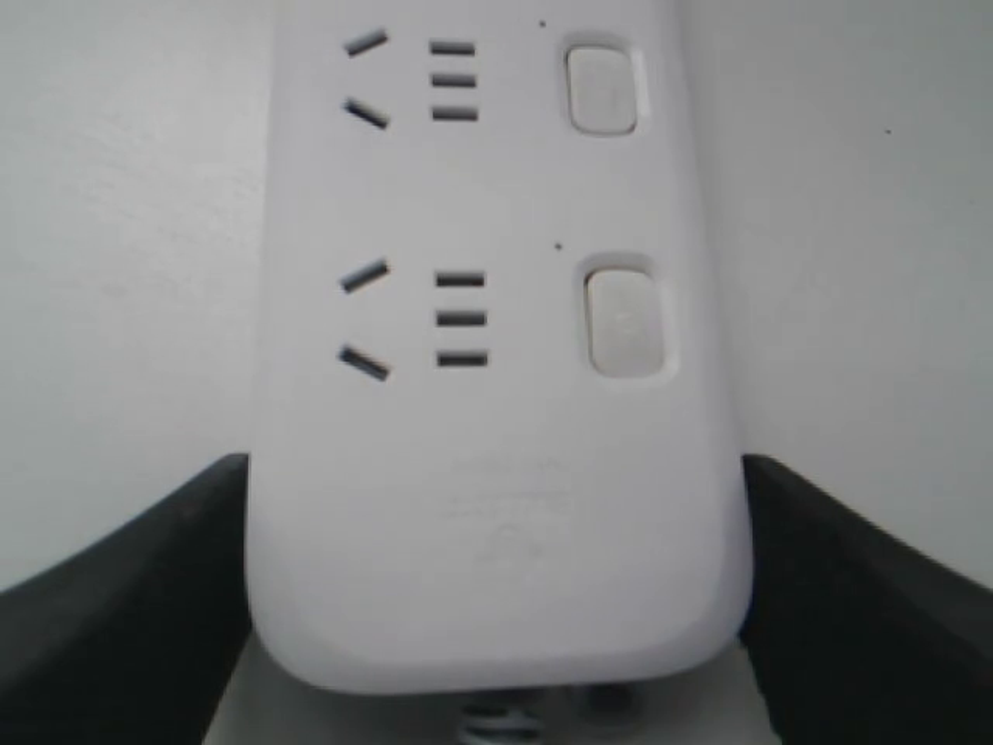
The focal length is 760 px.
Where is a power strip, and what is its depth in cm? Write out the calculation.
Location: (498, 500)
Endpoints: (261, 346), (719, 346)
Apparent span = 719 - 261 = 458 px
Actual span: about 6.7 cm
Distance from the camera = focal length * actual span / apparent span = 760 * 6.7 / 458 = 11.1 cm
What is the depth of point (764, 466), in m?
0.111
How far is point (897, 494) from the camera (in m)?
0.142
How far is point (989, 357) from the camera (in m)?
0.152
